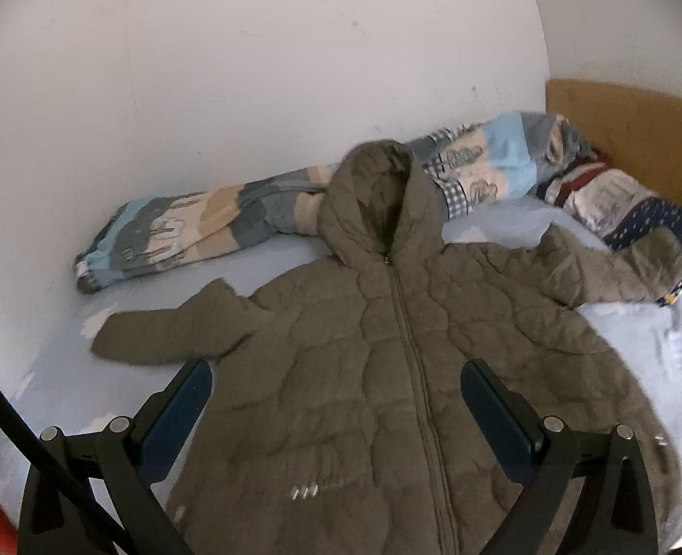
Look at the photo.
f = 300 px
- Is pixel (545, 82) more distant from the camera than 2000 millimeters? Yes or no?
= no
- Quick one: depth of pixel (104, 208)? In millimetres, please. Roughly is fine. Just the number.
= 930
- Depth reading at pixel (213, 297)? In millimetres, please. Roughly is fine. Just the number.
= 467
